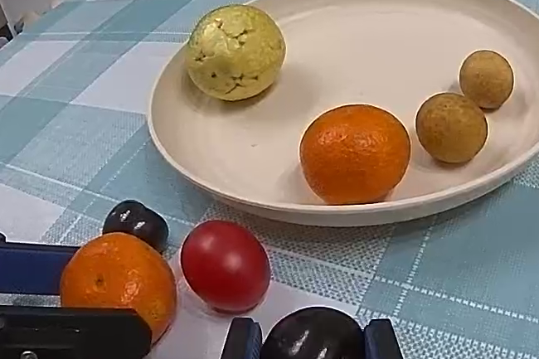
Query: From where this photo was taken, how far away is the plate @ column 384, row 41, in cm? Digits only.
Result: 28.3
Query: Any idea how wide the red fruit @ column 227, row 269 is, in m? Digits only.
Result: 0.033
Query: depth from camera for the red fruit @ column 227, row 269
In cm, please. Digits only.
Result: 16.4
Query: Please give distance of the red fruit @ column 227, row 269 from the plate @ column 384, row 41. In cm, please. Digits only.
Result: 18.1
